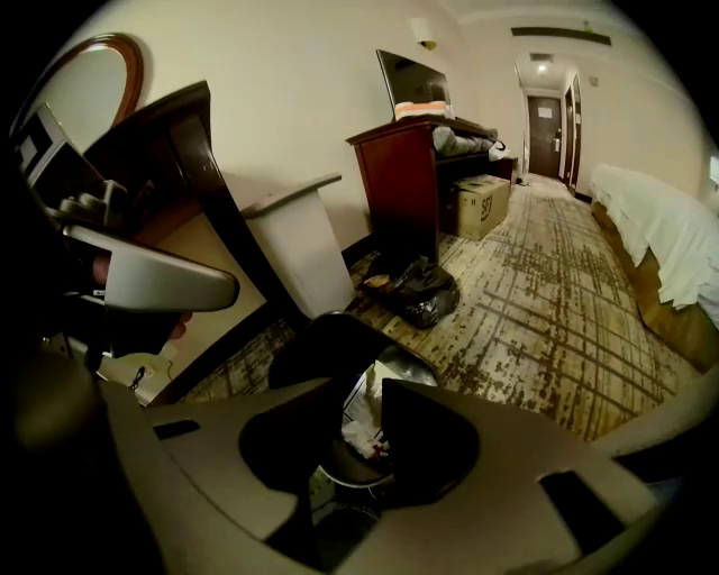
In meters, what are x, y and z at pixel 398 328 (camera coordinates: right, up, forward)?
(0.145, -0.150, 0.646)

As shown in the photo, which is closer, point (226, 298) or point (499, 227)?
point (226, 298)

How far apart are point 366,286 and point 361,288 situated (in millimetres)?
100

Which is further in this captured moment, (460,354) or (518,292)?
(518,292)

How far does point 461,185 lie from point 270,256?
3.614 ft

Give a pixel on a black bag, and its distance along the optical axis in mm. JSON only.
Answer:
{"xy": [421, 294], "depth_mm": 588}

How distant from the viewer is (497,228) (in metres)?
1.004

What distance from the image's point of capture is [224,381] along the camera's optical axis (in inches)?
24.23

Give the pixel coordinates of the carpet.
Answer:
[540,280]

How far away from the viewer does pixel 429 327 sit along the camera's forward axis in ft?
2.002

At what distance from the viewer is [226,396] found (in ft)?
1.816

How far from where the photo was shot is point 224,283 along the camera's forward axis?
8.4 cm

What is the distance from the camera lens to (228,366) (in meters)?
0.675

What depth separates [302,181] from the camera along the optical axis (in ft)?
2.217

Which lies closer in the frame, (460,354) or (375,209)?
(460,354)

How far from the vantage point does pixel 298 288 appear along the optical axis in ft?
1.893

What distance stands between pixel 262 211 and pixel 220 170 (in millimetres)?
395

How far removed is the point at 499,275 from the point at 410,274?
536 millimetres

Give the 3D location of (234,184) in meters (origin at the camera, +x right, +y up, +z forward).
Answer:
(-0.497, 0.414, 0.509)
